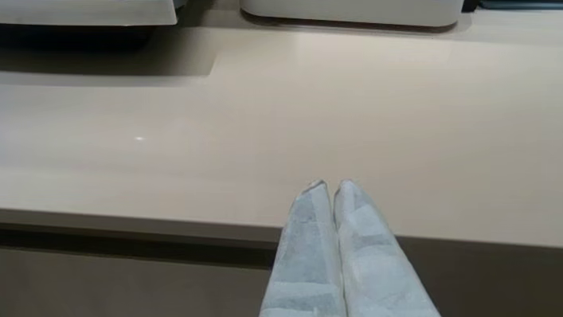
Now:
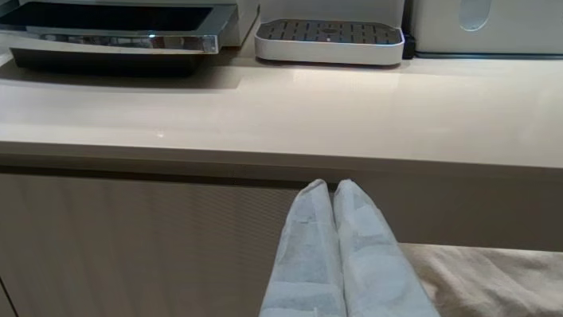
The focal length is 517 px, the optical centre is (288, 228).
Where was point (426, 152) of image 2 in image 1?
[513, 223]
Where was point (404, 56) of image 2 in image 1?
[464, 9]
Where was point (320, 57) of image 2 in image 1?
[338, 14]
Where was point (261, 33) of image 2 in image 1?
out of view
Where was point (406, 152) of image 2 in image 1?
[481, 224]
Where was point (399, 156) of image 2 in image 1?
[470, 233]
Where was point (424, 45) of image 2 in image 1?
out of view
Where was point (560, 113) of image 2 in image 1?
out of view
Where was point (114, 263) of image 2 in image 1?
out of view
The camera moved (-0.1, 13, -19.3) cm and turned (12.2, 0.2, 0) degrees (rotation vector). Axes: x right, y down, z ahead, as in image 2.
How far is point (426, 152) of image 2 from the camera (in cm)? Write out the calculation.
Same point in image 1: (513, 223)
Lens distortion: small
Without the rotation = (513, 223) rotated by (-12.2, -0.2, 0) degrees = (516, 334)
Disparity in y = 334 - 152 = 182 px
Pixels from centre = 334 - 228 = 106 px
Depth = (focal length × move down - pixels from centre × move ahead) / disparity = (517 × 13 - 106 × (-19.3)) / 182 = (6721 - (-2045.8)) / 182 = 8766.8 / 182 = 48.2 cm
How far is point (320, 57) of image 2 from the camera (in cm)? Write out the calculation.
Same point in image 1: (338, 14)
Lens distortion: small
Without the rotation = (338, 14) rotated by (-12.2, -0.2, 0) degrees = (333, 134)
Disparity in y = 134 - 57 = 77 px
Pixels from centre = 134 - 228 = -94 px
Depth = (focal length × move down - pixels from centre × move ahead) / disparity = (517 × 13 - (-94) × (-19.3)) / 77 = (6721 - 1814.2) / 77 = 4906.8 / 77 = 63.7 cm
